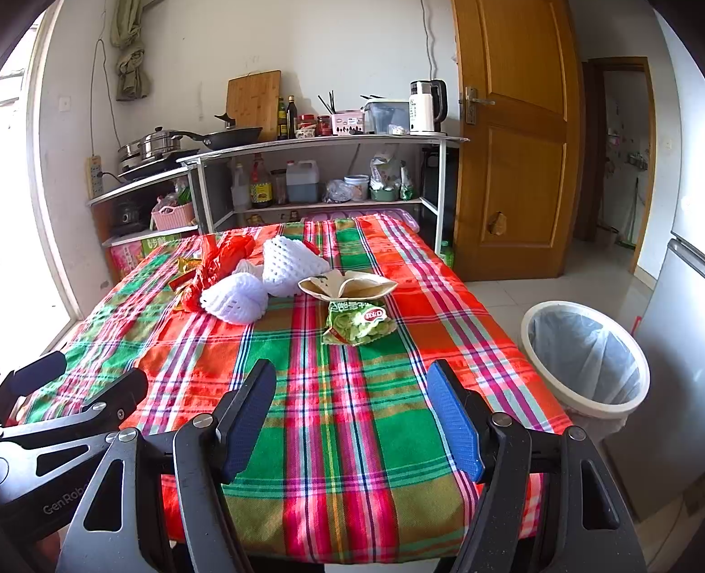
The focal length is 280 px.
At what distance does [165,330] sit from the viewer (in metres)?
0.288

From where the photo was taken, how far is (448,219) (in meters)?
1.328

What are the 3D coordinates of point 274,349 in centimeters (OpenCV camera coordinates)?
(-7.6, 6.2, 26.2)

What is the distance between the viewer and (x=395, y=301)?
1.077 feet

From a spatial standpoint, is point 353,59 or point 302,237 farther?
point 353,59

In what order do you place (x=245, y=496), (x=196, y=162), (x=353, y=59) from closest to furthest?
(x=245, y=496) → (x=196, y=162) → (x=353, y=59)

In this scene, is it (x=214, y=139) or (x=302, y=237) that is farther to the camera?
(x=214, y=139)

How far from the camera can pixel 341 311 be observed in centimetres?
25.2

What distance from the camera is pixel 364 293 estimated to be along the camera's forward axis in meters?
0.261

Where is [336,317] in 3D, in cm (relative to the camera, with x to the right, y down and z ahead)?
(-1.4, 2.8, 24.9)

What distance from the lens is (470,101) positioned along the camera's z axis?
37.68 inches

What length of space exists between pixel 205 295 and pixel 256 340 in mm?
73

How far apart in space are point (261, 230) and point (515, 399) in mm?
550

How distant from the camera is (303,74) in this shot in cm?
116.5

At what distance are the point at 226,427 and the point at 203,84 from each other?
71.79 inches

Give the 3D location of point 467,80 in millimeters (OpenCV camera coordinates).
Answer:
(513, -923, 910)

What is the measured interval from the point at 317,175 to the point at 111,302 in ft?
3.870

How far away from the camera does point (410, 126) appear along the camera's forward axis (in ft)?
3.265

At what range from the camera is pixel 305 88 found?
1208 mm

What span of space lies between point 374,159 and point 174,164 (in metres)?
0.914

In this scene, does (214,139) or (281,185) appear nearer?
(214,139)

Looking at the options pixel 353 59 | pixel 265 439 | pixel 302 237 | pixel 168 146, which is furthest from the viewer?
pixel 353 59

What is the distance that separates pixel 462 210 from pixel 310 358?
120.9 cm
